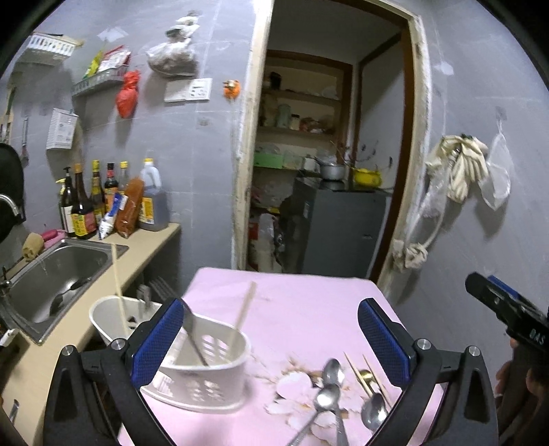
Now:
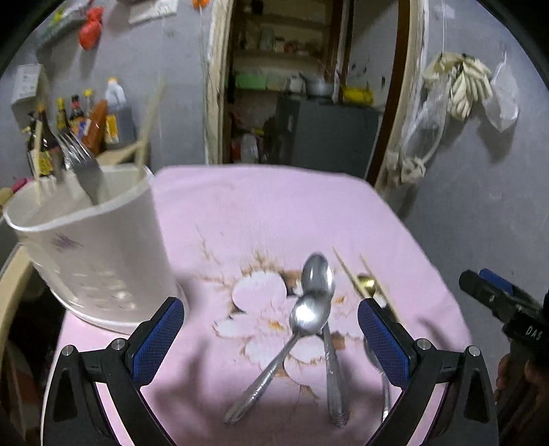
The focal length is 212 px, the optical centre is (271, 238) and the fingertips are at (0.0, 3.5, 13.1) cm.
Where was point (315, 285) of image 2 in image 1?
[331, 381]
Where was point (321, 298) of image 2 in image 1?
[334, 389]
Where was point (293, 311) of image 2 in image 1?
[316, 397]
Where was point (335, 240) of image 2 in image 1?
[345, 345]
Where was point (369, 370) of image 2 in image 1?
[364, 431]
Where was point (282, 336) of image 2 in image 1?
[309, 412]
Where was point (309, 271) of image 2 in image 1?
[327, 372]
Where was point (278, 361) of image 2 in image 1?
[307, 426]
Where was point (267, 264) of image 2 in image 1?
[299, 367]
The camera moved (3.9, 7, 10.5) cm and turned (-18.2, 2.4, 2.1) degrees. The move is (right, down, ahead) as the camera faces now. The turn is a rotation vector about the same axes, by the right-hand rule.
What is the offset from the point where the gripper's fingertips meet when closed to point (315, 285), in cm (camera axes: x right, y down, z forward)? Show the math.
In image 1: (331, 381)
Lens distortion: too large to triangulate
Depth ~ 19.6 cm
Right of the camera ~ 4.3 cm
Down from the camera ~ 4.5 cm
Offset = (right, down, depth) - fingertips = (4.3, 4.5, 19.6) - (0.0, 3.5, 13.1) = (4.3, 1.0, 6.5) cm
Between the fingers? no
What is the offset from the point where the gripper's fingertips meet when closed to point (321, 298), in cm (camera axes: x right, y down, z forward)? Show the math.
In image 1: (334, 389)
Lens distortion: too large to triangulate
Depth ~ 18.4 cm
Right of the camera ~ 4.6 cm
Down from the camera ~ 5.4 cm
Offset = (right, down, depth) - fingertips = (4.6, 5.4, 18.4) - (0.0, 3.5, 13.1) = (4.6, 1.9, 5.3) cm
Between the fingers? no
